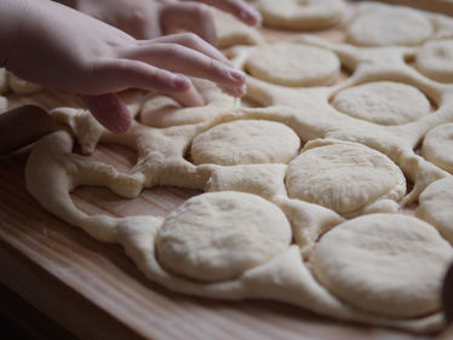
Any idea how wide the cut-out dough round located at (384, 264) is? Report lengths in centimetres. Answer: 6.5 cm
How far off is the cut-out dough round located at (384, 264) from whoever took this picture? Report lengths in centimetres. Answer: 41.0 cm
